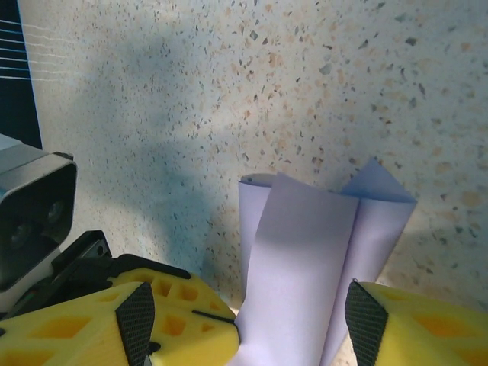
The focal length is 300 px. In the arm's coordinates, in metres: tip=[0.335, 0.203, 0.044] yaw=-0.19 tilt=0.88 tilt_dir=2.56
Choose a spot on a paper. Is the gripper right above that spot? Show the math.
Paper: at (305, 258)
Going straight down, the gripper lands at: (294, 275)
Offset right in the picture ≈ 0.004 m
Offset up in the picture ≈ 0.007 m
Picture right, in the arm's axes = (cos(yaw), sin(yaw)) = (cos(-0.19), sin(-0.19)) = (0.982, -0.189)
Picture up, in the arm's axes = (-sin(yaw), cos(yaw)) = (0.189, 0.982)
Move = offset right × picture right + offset up × picture up = 0.004 × (0.982, -0.189) + 0.007 × (0.189, 0.982) = (0.005, 0.006) m
Target = tip + move = (0.335, 0.203) + (0.005, 0.006) = (0.340, 0.209) m
Distance to move = √(0.005² + 0.006²) = 0.008 m
Lined up (within 0.02 m)? 0.008 < 0.02, so yes
